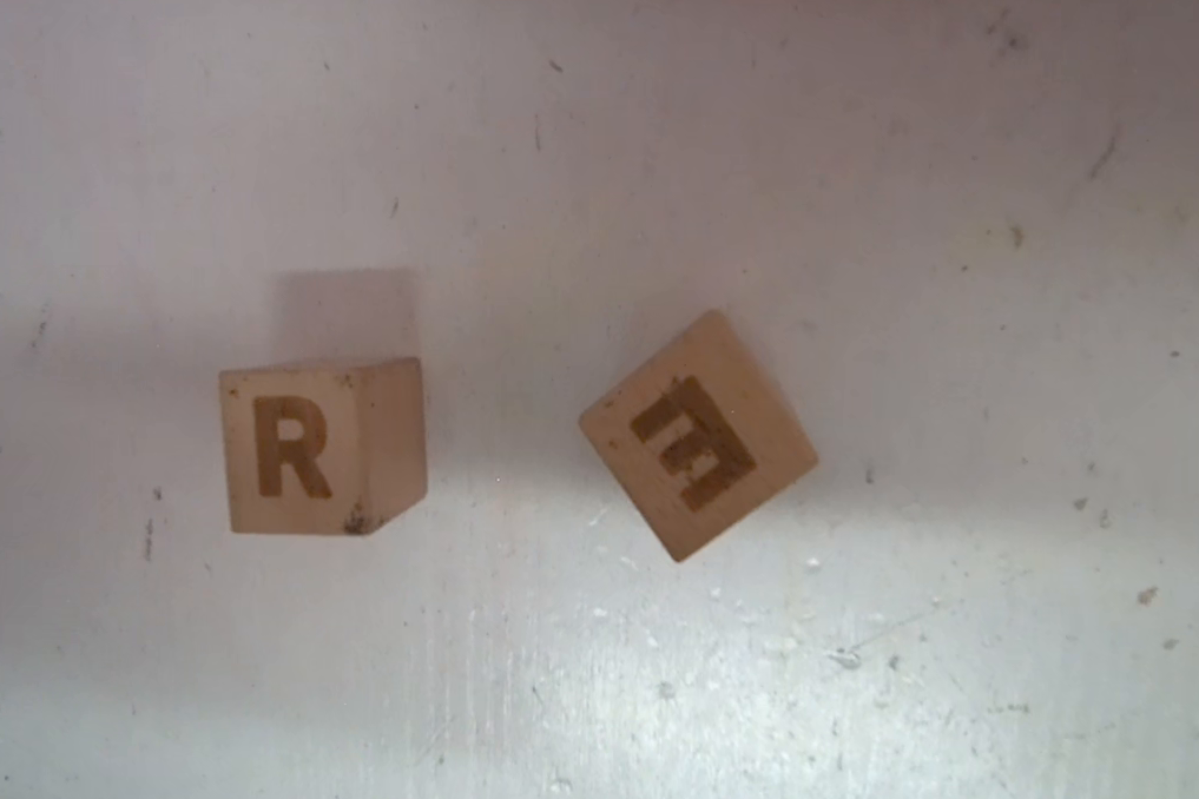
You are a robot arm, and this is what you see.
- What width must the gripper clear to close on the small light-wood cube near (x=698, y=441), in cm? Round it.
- 3 cm.
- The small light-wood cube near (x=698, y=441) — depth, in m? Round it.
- 0.14 m.
